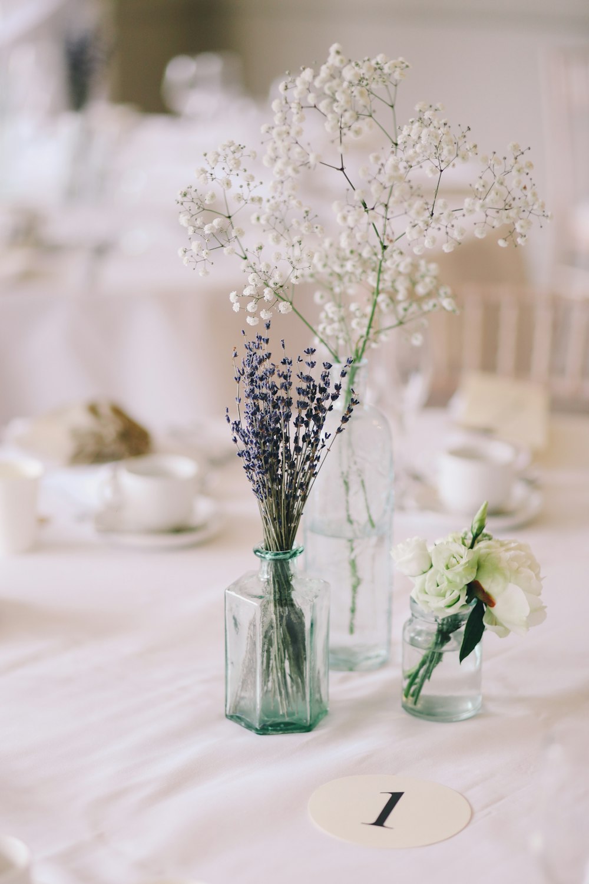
How long would the dried lavender bunch at (x=284, y=487) be if I held it up to a ruler?
(A) 124 mm
(B) 248 mm
(C) 62 mm
(D) 31 mm
=> (B) 248 mm
How long would the table number card at (x=389, y=810) be if I held it up to a ruler?
(A) 96 mm
(B) 65 mm
=> (A) 96 mm
How long would the clear glass bottle vase at (x=355, y=532) be if I held it up to a ruler?
(A) 215 mm
(B) 331 mm
(C) 508 mm
(D) 140 mm
=> (A) 215 mm
How long would the small glass jar at (x=277, y=647) be if I held it up to a ruler?
(A) 55 mm
(B) 117 mm
=> (B) 117 mm
How long would the white saucer at (x=495, y=521) be if I held it up to a ruler?
(A) 127 mm
(B) 224 mm
(C) 72 mm
(D) 396 mm
=> (A) 127 mm
need width of the small glass jar at (x=277, y=647)
(A) 66 mm
(B) 41 mm
(C) 172 mm
(D) 107 mm
=> (A) 66 mm
How far away from the viewer does the dried lavender bunch at (x=284, y=487) sit?
(A) 1949 mm
(B) 903 mm
=> (B) 903 mm
check: width of the white flower bouquet at (x=470, y=590) < 40 mm?
(A) No
(B) Yes
=> (A) No
